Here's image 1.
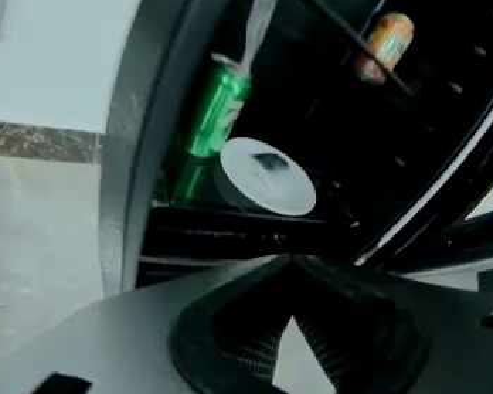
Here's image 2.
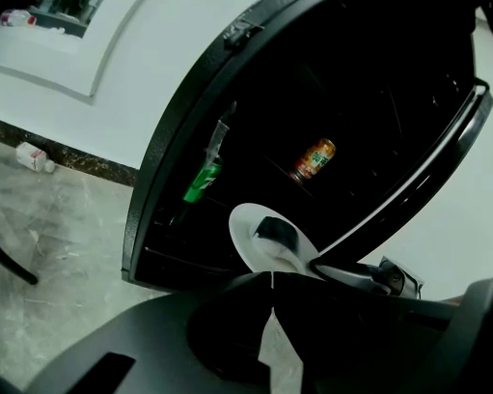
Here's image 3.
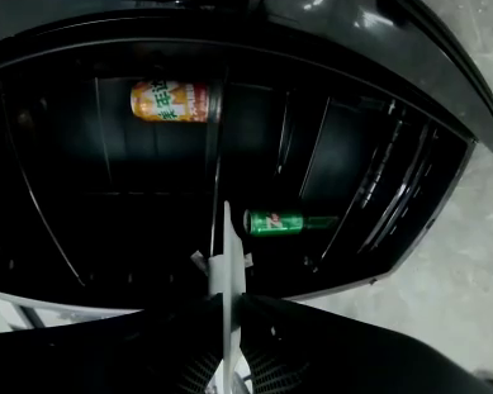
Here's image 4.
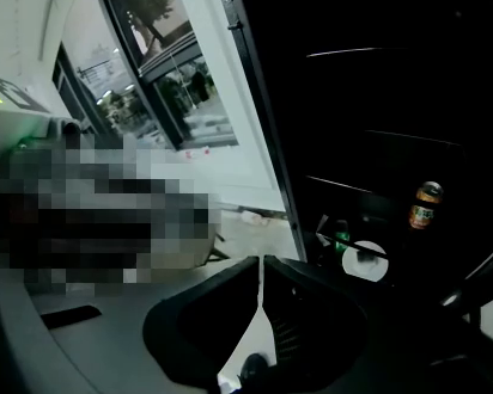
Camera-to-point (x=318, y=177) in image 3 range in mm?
380 millimetres
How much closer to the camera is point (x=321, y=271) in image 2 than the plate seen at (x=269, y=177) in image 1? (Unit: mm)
125 millimetres
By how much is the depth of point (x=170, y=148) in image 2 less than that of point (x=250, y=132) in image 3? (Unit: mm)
299 millimetres
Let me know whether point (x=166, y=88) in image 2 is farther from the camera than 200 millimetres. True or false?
True
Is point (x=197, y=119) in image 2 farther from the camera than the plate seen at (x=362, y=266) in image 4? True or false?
False
